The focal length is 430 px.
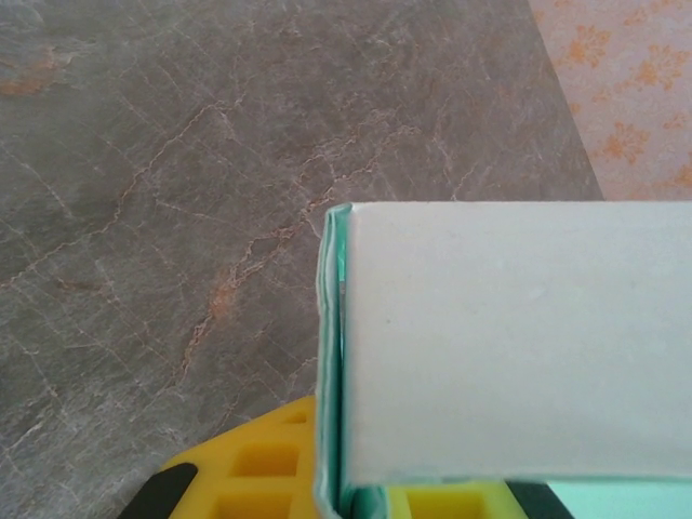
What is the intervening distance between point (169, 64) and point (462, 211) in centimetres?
16.6

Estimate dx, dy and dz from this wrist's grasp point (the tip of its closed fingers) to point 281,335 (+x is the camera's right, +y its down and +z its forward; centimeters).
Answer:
(-2.7, -0.2, 9.1)

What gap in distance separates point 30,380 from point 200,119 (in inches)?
4.61

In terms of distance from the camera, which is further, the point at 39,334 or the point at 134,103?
the point at 134,103

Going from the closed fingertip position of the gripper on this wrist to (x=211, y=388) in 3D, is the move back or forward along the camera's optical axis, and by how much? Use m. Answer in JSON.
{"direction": "forward", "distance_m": 0.065}

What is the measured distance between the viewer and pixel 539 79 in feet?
1.643

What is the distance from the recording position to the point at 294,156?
0.214m

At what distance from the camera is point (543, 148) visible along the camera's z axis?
454 millimetres

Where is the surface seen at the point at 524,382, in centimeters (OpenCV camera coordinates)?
(2.4, 1.6, 5.5)

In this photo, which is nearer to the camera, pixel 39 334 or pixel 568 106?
pixel 39 334

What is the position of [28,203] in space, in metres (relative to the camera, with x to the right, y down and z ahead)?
(-0.099, -0.018, 0.134)

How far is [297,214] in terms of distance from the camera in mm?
207

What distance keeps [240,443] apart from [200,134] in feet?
0.482

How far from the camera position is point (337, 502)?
0.058 metres

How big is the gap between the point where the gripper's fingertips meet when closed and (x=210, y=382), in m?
0.083

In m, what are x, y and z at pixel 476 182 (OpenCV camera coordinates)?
(0.107, -0.062, 0.335)

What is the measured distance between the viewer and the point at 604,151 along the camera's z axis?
0.586 m

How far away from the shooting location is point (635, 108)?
1.806 feet

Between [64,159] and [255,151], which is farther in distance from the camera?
[255,151]

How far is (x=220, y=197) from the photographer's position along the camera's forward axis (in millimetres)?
181

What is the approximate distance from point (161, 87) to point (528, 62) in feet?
1.510

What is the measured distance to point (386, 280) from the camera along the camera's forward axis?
0.060 meters

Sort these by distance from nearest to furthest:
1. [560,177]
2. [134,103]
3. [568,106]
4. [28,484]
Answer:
[28,484] < [134,103] < [560,177] < [568,106]

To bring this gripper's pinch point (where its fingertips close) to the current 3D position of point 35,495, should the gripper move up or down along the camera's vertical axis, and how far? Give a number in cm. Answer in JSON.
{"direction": "down", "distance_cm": 3.1}

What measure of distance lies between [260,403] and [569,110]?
0.568 m

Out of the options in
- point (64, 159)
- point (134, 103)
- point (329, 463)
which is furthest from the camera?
point (134, 103)

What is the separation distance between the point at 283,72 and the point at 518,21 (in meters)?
0.417
